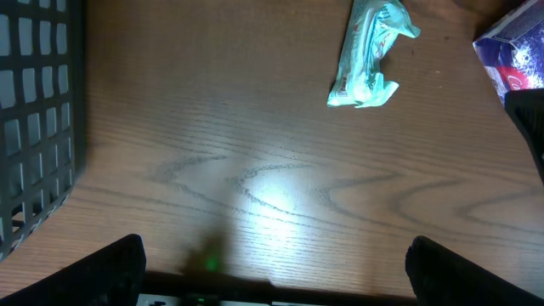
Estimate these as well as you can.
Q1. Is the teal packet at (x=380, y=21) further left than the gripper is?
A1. no

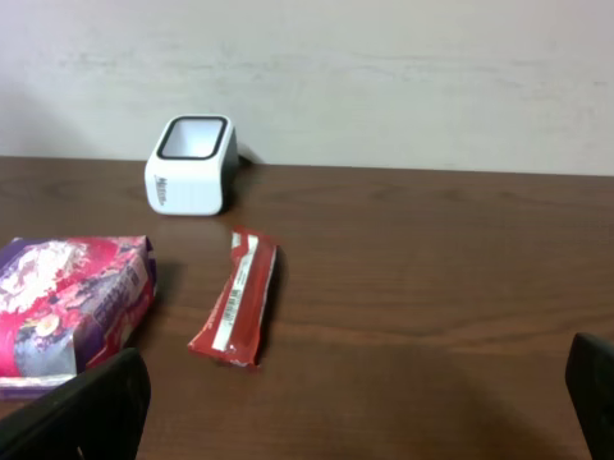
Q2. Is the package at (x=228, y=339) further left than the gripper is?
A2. yes

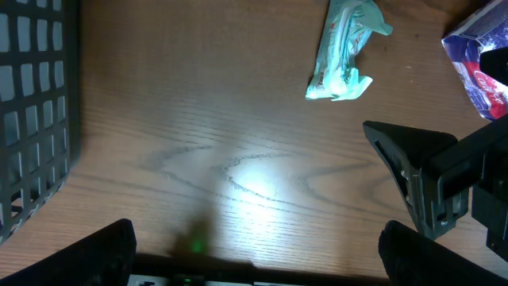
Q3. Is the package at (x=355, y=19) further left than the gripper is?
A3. no

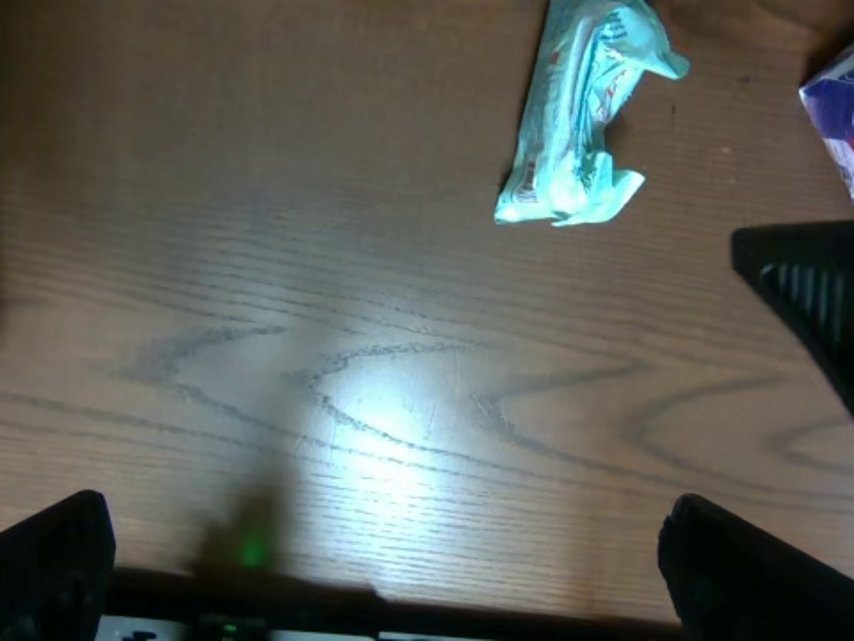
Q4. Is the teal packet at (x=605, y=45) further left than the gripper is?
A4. no

